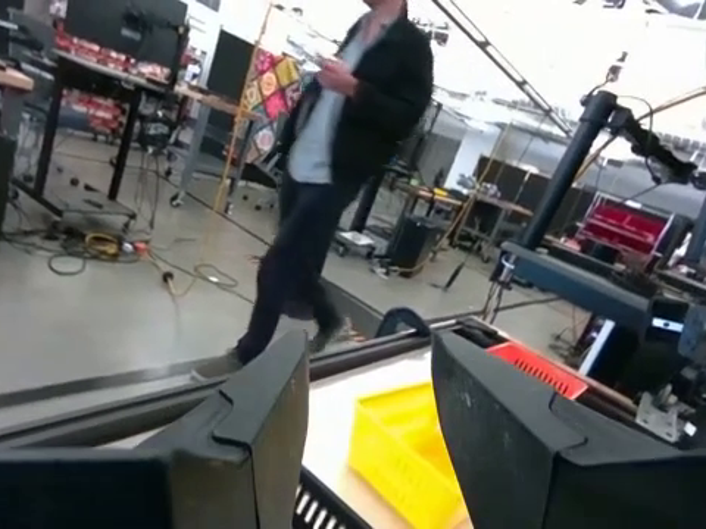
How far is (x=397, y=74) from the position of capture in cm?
171.1

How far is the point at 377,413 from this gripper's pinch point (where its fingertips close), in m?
0.31

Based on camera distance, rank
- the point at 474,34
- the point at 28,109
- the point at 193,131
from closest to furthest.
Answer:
1. the point at 28,109
2. the point at 193,131
3. the point at 474,34

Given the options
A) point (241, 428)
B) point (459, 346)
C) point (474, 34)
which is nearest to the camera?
point (241, 428)

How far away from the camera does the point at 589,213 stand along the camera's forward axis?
5.65 m

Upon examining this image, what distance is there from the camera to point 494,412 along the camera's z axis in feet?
0.25

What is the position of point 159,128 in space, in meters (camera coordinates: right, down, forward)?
(-1.680, -1.182, 4.060)

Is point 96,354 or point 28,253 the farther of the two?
point 28,253

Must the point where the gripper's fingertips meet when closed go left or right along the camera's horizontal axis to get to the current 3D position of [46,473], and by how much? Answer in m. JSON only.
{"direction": "left", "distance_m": 0.027}

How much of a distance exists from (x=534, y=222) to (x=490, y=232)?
4.35 meters

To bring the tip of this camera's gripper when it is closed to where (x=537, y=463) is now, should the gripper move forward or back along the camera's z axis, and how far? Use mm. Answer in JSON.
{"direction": "back", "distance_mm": 46}

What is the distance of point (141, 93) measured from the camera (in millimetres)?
2979

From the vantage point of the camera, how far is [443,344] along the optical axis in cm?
10.0

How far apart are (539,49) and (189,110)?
3.42 metres

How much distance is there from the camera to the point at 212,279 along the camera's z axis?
2924 mm

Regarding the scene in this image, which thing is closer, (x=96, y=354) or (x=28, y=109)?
(x=96, y=354)

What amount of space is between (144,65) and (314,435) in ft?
10.46

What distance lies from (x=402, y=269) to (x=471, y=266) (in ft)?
4.08

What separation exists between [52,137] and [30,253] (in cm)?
91.3

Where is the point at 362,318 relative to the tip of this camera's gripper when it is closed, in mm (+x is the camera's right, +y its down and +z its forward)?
(57, 340, 3105)

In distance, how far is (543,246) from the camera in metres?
1.26

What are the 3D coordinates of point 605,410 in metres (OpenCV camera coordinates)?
(0.365, 0.212, 0.704)

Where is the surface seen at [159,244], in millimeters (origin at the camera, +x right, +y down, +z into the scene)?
(-1306, -134, 3154)

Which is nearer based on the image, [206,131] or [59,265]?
[59,265]

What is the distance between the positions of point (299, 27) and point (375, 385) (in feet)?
16.40

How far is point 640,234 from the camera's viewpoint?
17.563ft

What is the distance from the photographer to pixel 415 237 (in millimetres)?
4705
